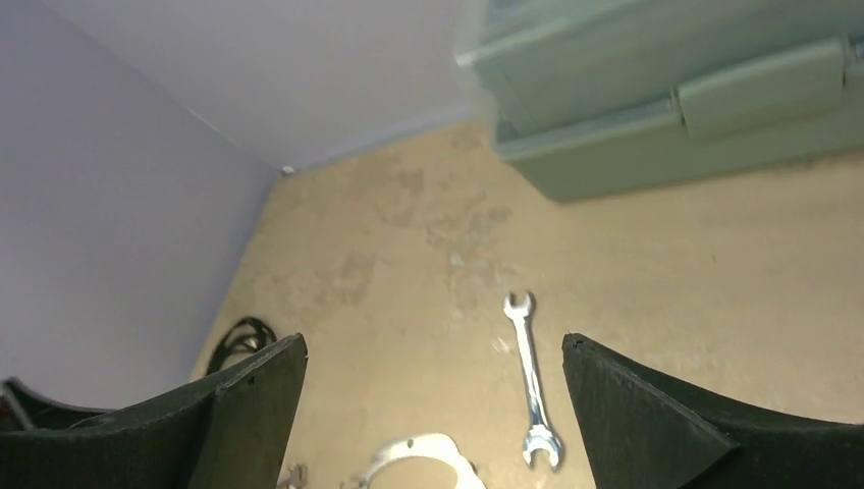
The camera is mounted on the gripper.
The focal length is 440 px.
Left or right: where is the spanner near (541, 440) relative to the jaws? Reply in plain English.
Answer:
To line up with the spanner near (541, 440), the gripper must shift right.
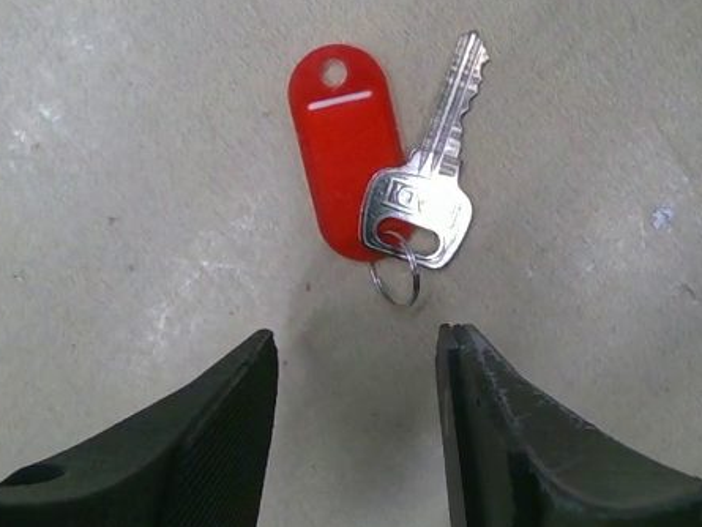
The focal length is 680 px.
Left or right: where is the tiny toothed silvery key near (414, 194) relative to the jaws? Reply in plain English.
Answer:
To line up with the tiny toothed silvery key near (414, 194), the gripper must shift right.
